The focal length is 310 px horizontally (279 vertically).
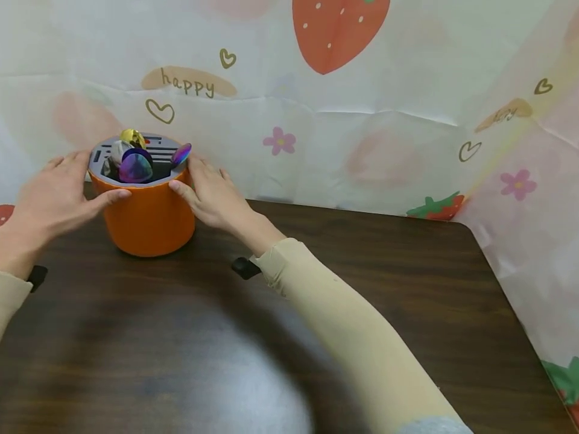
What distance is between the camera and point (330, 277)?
0.380 meters

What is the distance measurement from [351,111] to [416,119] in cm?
12.0

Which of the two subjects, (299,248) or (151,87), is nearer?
(299,248)

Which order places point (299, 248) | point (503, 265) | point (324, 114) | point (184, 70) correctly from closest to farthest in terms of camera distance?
point (299, 248) → point (184, 70) → point (324, 114) → point (503, 265)

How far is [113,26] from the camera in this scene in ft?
1.546

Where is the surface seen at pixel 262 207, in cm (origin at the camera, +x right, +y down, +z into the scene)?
(-6.7, -2.7, 76.6)

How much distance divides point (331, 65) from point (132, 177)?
363 millimetres

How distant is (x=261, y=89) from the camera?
0.544 m

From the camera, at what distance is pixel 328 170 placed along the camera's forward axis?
0.672 metres

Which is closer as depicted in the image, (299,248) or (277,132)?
(299,248)

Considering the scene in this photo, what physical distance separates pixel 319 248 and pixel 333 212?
139mm

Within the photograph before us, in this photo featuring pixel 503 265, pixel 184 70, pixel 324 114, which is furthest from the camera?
pixel 503 265

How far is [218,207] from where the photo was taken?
1.418ft

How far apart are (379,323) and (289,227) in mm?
391

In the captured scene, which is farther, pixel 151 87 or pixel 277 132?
pixel 277 132

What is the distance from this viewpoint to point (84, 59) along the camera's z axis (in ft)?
1.651

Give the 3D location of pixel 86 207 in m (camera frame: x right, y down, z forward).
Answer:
(-0.267, -0.014, 0.394)

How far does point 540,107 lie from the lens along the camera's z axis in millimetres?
599

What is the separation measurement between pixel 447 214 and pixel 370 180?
0.802 feet

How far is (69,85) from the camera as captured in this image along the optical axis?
53.3 cm

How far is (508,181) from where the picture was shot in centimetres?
68.3

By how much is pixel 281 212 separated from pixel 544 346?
22.15 inches

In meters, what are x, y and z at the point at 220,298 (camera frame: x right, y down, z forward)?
(-0.130, 0.169, 0.575)
